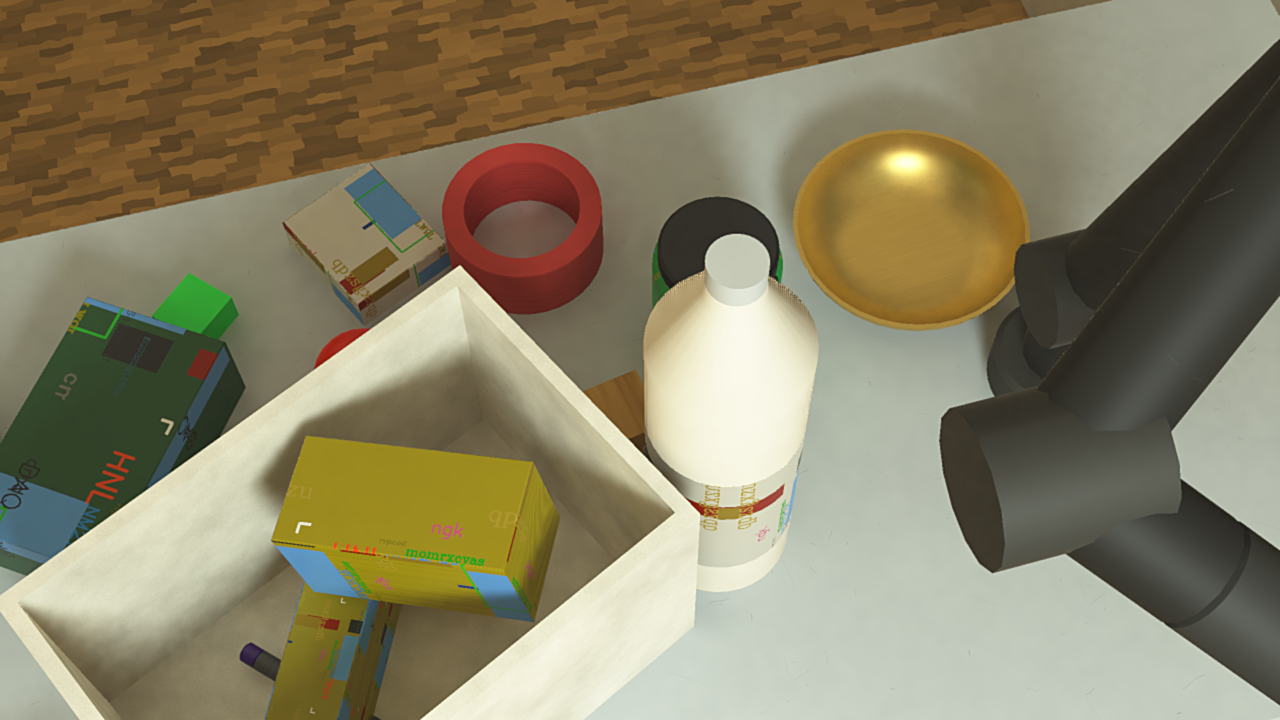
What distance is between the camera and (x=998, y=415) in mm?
633

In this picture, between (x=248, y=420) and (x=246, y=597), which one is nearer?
(x=248, y=420)

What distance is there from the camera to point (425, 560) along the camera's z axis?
2.909 feet

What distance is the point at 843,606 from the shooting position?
1.053m

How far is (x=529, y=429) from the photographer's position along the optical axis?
1034 millimetres

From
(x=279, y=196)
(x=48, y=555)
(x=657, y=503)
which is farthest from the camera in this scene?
(x=279, y=196)

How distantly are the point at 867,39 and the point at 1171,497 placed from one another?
1.762m

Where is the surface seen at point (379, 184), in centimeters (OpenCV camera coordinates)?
(-17.4, -11.8, 116.7)

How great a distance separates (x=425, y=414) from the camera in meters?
1.049

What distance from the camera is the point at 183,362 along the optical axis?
1.065 metres

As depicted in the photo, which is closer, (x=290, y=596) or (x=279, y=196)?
(x=290, y=596)

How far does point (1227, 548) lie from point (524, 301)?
0.584m

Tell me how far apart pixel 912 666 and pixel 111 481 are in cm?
48.6

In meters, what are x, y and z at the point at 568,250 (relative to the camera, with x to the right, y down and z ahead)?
(-0.046, -0.070, 1.118)

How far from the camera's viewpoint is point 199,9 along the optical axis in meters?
2.356

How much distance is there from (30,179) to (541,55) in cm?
67.7

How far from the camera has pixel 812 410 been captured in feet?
3.662
